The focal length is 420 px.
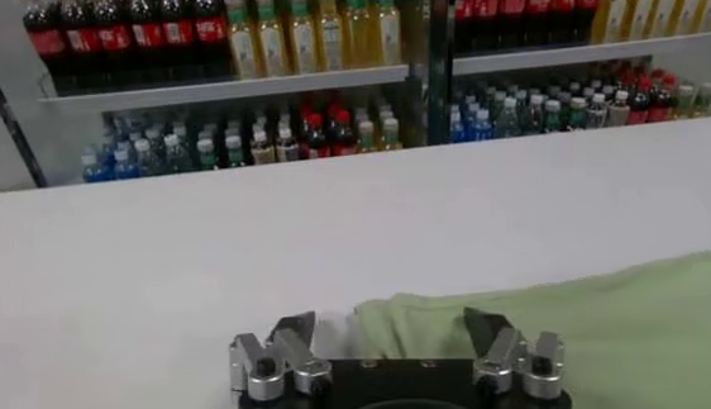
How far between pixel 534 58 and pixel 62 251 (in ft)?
3.731

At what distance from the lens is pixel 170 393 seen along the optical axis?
0.674ft

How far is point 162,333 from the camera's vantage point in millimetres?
239

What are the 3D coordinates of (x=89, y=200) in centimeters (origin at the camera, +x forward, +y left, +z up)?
(37.9, 24.0, 0.3)

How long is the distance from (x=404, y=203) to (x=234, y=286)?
0.150 m

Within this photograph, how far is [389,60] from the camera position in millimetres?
1086

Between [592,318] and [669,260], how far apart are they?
0.278ft

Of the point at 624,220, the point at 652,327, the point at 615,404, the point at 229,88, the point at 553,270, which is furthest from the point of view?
the point at 229,88

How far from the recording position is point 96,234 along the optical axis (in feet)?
1.091

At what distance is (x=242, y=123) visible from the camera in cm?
121.8

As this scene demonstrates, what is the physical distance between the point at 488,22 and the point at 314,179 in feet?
3.030

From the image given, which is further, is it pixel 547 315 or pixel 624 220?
pixel 624 220

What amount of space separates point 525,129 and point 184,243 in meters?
1.139

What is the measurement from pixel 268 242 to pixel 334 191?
0.083 metres

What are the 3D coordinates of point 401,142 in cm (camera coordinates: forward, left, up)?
(125.3, -13.8, 18.4)

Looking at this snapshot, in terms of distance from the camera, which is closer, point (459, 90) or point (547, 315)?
point (547, 315)

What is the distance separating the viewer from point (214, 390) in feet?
0.671

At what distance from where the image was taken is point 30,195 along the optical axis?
1.292 ft

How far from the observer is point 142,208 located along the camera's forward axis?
0.364m

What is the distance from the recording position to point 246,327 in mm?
239

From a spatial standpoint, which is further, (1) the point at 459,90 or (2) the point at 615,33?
(1) the point at 459,90

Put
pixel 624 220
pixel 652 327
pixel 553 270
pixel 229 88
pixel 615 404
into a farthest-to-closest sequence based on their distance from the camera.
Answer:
pixel 229 88 > pixel 624 220 > pixel 553 270 > pixel 652 327 > pixel 615 404

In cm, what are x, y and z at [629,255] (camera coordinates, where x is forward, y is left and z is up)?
(27.3, -18.4, -3.4)
